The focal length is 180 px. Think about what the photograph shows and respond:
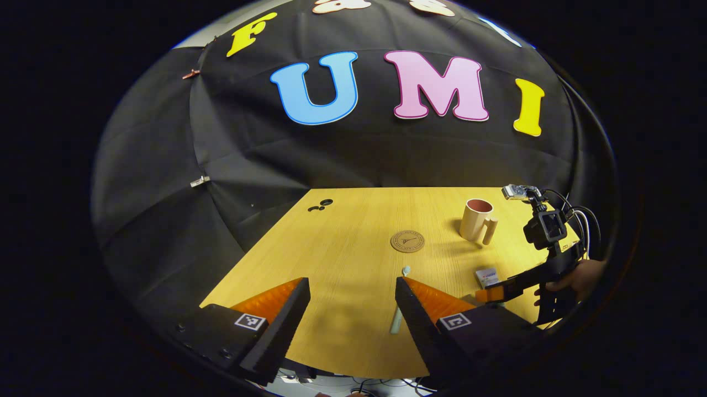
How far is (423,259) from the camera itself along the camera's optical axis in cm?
36.8

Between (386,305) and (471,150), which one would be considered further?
(471,150)

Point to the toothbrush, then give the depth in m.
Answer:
(396, 323), 0.232 m

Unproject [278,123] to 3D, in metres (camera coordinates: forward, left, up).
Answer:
(0.585, 0.286, 0.354)

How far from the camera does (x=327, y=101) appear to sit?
51.2cm

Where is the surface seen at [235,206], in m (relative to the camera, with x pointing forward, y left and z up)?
(0.653, 0.509, -0.014)

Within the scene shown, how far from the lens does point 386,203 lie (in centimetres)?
62.0

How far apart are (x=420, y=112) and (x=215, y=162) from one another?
2.731 feet

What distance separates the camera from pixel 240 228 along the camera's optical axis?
2.185ft

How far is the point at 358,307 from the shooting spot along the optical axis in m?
0.279

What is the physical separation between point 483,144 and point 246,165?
3.178 ft

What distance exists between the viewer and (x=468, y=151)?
54.1cm

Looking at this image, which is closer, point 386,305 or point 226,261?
point 386,305

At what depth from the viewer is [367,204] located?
628 millimetres

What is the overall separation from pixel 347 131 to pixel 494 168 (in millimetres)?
609

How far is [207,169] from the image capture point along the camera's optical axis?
555 mm

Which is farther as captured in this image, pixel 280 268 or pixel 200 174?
pixel 200 174

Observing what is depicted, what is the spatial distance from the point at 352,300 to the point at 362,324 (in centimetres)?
6.2

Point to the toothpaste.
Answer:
(486, 275)
